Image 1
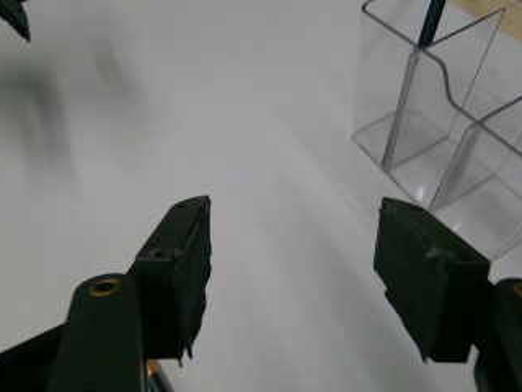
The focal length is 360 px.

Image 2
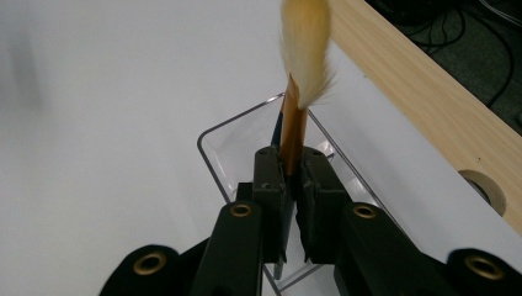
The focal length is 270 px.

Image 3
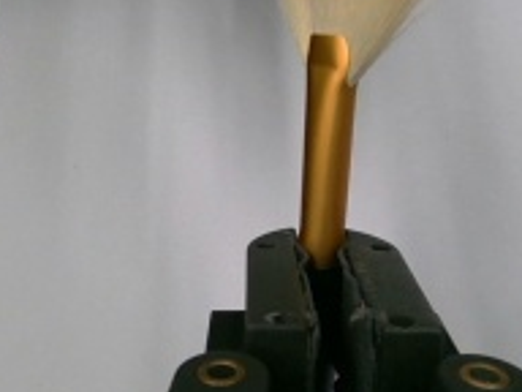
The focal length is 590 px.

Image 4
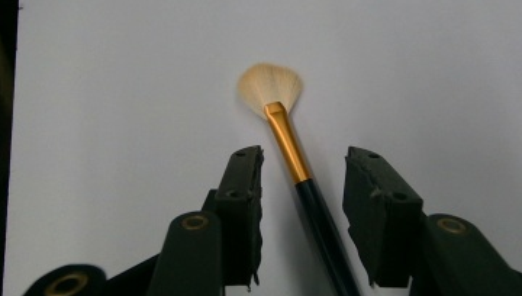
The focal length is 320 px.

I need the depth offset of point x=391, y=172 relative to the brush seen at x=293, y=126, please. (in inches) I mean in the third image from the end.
5.7 inches
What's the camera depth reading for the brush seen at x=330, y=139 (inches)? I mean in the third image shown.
3.6 inches
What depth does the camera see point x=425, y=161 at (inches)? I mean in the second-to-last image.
9.5 inches
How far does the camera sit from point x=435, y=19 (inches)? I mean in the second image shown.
60.5 inches
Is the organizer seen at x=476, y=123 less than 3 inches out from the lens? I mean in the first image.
no
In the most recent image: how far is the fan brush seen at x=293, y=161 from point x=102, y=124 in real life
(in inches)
3.6 inches
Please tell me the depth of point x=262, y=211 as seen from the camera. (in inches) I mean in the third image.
9.4 inches
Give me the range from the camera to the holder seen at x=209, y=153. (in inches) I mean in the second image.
5.6 inches
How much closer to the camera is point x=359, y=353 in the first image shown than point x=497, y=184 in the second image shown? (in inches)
2.6 inches
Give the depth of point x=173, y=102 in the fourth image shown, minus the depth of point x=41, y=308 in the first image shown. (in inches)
-3.5 inches
